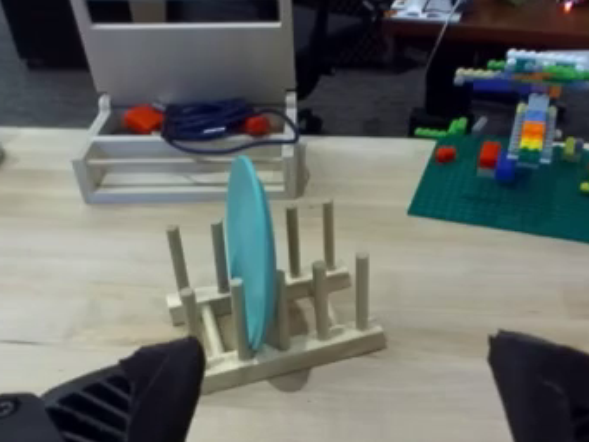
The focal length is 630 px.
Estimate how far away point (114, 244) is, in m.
0.495
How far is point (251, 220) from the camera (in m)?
0.348
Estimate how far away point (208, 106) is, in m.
0.584
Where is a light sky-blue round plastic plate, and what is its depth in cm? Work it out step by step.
Location: (249, 227)
Opposite edges: (242, 157), (259, 346)
Span in pixels = √((259 - 242)² + (346 - 157)²) = 190 px
True span ≈ 10.7 cm
Depth = focal length × true span / span in pixels = 630 × 10.7 / 190 = 35.5 cm
